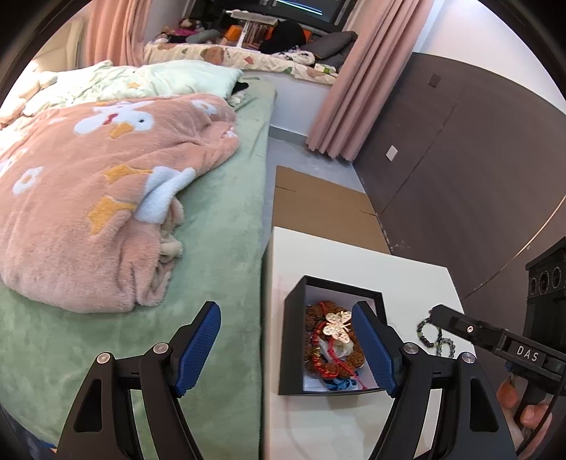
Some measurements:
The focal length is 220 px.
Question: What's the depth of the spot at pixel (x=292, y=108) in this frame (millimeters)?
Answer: I'd say 1422 millimeters.

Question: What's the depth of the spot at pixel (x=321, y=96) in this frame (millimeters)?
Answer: I'd say 1331 millimeters.

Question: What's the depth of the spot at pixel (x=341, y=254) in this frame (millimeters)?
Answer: I'd say 343 millimeters.

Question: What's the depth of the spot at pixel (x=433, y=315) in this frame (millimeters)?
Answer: I'd say 143 millimeters.

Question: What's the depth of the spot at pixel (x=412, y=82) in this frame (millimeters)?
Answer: I'd say 989 millimeters.

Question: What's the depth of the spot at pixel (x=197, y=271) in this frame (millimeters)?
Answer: I'd say 246 millimeters.

